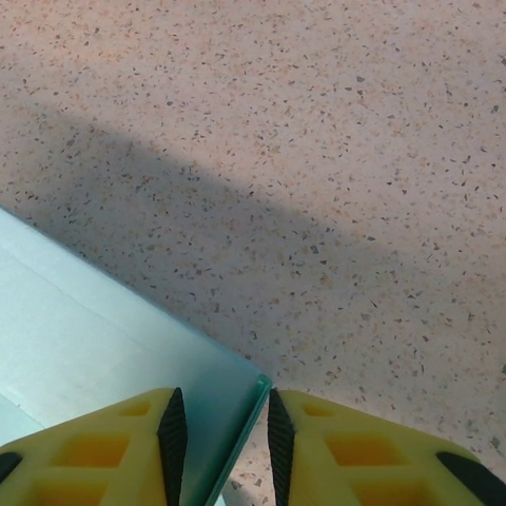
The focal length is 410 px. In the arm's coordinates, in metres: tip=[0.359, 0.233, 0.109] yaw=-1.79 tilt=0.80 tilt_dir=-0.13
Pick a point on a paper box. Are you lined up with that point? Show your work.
Paper box: pixel (11, 337)
Spot straight below the gripper: (225, 410)
Gap right in the image ≈ -0.054 m
Gap up in the image ≈ 0.018 m
Image right, in the arm's axes = (cos(yaw), sin(yaw)) = (cos(-1.79), sin(-1.79)) = (-0.217, -0.976)
Image up, in the arm's axes = (-sin(yaw), cos(yaw)) = (0.976, -0.217)
Move = gap right × image right + gap up × image up = -0.054 × (-0.217, -0.976) + 0.018 × (0.976, -0.217) = (0.029, 0.049) m
Target = tip + move = (0.359, 0.233) + (0.029, 0.049) = (0.388, 0.282) m
Distance to move = √(0.029² + 0.049²) = 0.057 m
Lined up (within 0.02 m)? 0.057 ≥ 0.02, so no
